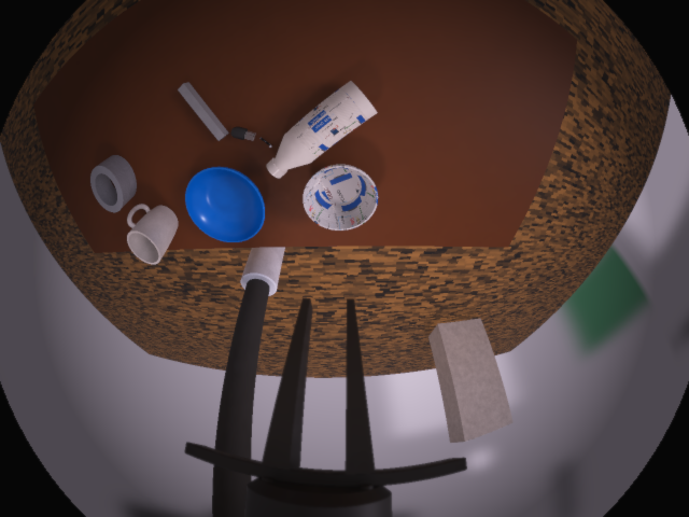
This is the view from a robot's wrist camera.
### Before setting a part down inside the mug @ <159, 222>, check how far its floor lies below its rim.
8.6 cm.

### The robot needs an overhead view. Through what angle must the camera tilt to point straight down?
45 degrees.

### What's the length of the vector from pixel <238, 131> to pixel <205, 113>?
6.3 cm.

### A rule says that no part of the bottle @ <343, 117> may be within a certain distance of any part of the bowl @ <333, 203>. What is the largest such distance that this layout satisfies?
1.6 cm.

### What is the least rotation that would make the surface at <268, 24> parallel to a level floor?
0 degrees.

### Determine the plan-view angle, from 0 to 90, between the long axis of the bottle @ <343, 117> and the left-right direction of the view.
39 degrees.

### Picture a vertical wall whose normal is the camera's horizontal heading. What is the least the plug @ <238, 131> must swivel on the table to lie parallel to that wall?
24 degrees.

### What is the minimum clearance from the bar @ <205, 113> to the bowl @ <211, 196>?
4.0 cm.

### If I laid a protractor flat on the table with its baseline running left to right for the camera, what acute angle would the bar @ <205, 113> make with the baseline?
62 degrees.

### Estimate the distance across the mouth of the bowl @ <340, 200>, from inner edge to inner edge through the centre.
10.6 cm.

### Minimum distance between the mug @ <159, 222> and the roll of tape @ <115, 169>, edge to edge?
3.0 cm.

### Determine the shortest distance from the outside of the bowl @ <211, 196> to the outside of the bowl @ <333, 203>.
6.7 cm.

